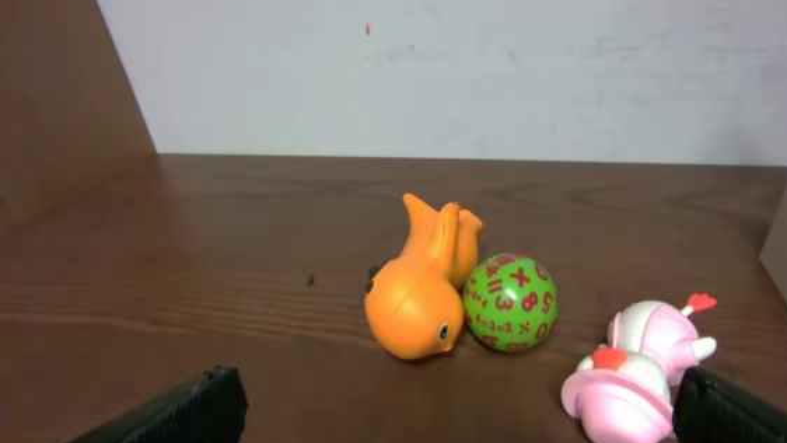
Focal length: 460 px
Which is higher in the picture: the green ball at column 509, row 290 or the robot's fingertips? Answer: the green ball at column 509, row 290
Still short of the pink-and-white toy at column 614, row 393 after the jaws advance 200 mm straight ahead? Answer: nope
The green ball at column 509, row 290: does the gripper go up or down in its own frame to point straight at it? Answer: down
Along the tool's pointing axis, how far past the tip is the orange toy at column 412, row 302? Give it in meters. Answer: 0.174
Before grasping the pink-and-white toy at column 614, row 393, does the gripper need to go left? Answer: nope
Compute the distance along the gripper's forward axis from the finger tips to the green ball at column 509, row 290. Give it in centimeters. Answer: 17.8
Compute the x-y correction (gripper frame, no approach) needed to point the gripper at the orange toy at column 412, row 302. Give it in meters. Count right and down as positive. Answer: -0.025, 0.099
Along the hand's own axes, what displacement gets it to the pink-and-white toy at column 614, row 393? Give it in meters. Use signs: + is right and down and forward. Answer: 0.088, 0.115, 0.111
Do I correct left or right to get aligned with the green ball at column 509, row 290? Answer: right
